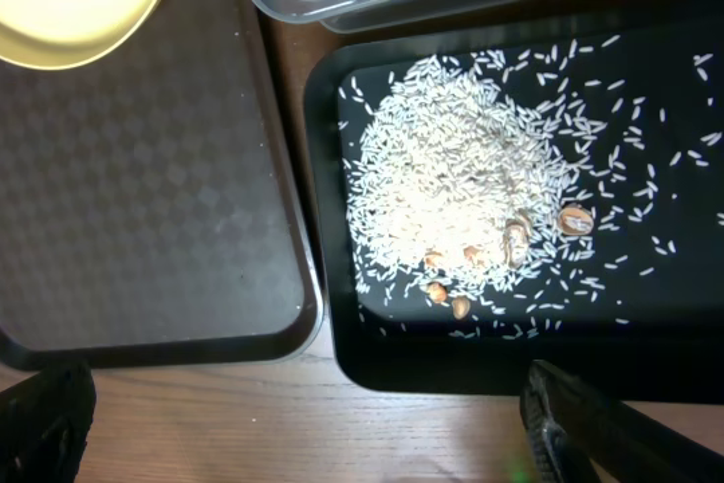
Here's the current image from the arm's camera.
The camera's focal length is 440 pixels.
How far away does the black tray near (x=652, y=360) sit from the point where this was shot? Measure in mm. 240mm or so.
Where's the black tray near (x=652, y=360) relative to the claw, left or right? Confirmed: right.
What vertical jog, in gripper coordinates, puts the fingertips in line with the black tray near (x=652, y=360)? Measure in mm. Move 90mm down.
